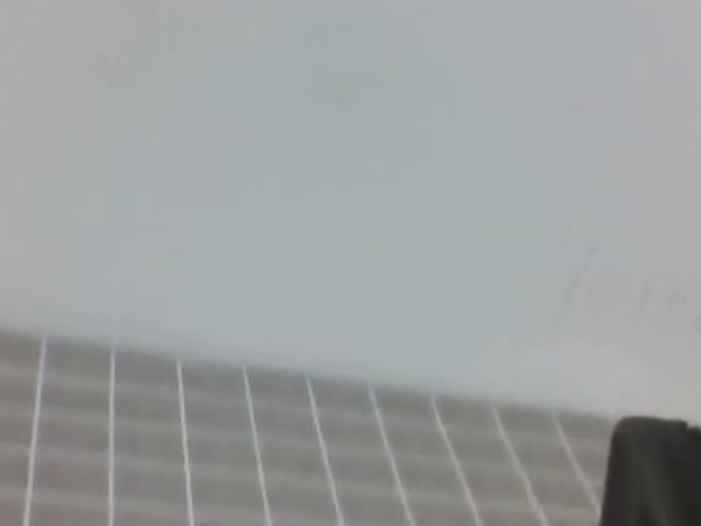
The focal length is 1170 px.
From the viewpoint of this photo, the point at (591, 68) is 30 inches away.
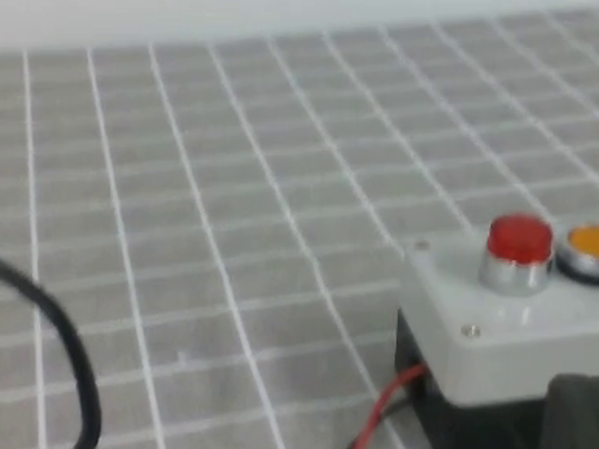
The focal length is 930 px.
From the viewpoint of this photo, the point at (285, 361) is 17 inches away.
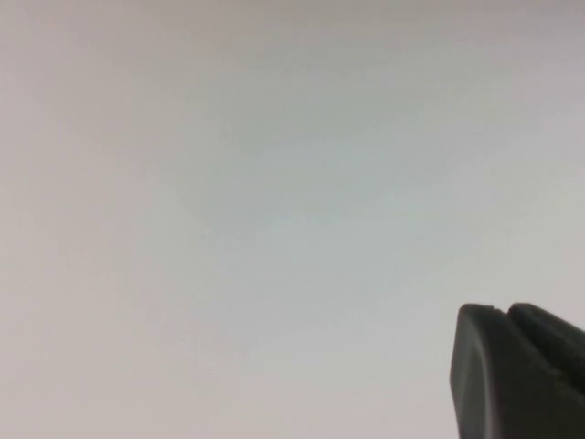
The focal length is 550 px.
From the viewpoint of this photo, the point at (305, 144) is 18 inches away.
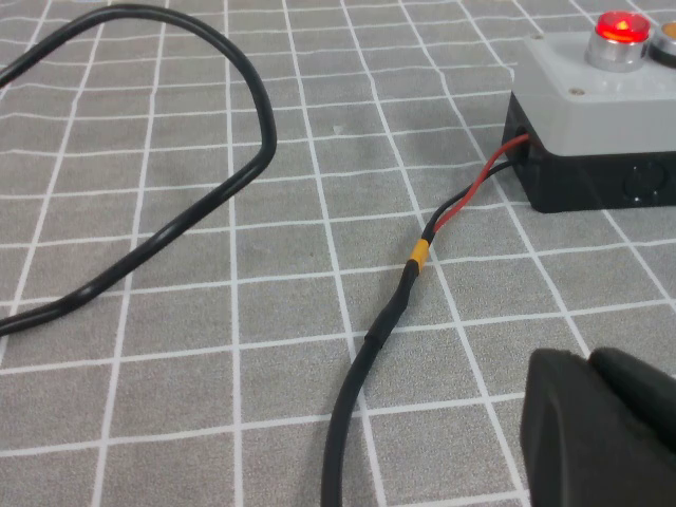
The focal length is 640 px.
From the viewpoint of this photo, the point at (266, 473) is 9 inches away.
